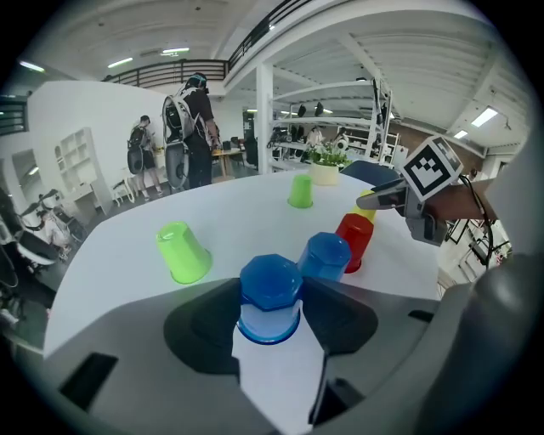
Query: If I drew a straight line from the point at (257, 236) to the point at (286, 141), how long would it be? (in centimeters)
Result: 265.3cm.
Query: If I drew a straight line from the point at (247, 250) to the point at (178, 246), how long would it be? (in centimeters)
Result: 11.4cm.
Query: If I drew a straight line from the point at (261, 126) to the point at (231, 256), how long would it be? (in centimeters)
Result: 283.3cm.
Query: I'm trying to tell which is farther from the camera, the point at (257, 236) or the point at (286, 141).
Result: The point at (286, 141).
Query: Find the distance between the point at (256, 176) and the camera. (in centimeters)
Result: 56.2cm.
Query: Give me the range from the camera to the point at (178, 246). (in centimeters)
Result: 14.1cm.
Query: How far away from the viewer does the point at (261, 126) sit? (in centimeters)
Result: 234.3cm.
